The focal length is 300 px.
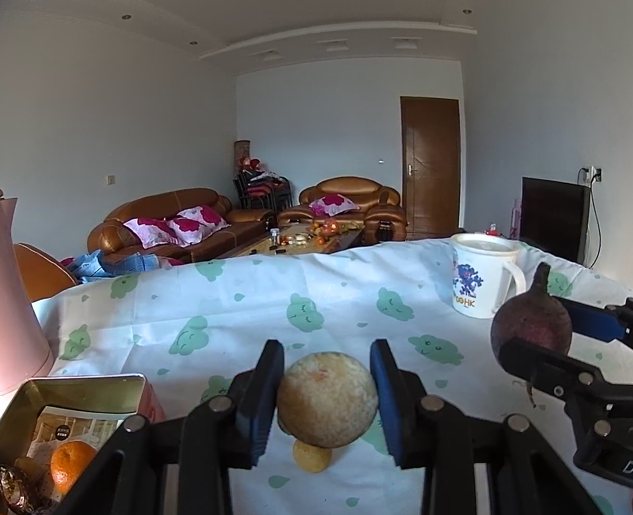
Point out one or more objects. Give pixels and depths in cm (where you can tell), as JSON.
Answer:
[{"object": "white printed mug", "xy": [483, 277], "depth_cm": 31.9}, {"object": "open rectangular metal tin", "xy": [6, 421]}, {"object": "dark purple beetroot", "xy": [531, 325], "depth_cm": 11.0}, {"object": "small yellow round fruit", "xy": [311, 457], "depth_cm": 15.4}]

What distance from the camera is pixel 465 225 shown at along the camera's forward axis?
12.941 ft

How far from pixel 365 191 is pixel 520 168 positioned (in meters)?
2.063

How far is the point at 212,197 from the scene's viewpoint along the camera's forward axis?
3.514 metres

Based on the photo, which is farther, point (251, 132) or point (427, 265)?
point (251, 132)

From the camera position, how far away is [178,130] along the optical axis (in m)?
3.155

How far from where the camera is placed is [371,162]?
4075 millimetres

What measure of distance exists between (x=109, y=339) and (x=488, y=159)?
3.705 metres

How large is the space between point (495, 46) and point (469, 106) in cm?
126.2

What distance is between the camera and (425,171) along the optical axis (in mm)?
3962

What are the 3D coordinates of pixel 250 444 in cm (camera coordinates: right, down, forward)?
(-1.8, 4.9, 6.5)

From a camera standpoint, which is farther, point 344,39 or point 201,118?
point 201,118

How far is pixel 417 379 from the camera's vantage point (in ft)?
0.289

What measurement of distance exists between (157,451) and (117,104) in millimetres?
3326

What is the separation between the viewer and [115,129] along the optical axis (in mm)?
2236

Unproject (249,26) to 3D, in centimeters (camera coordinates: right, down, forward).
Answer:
(-84.7, -285.1, 272.4)

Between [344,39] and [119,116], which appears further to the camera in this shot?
[344,39]

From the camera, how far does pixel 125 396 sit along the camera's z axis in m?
0.187
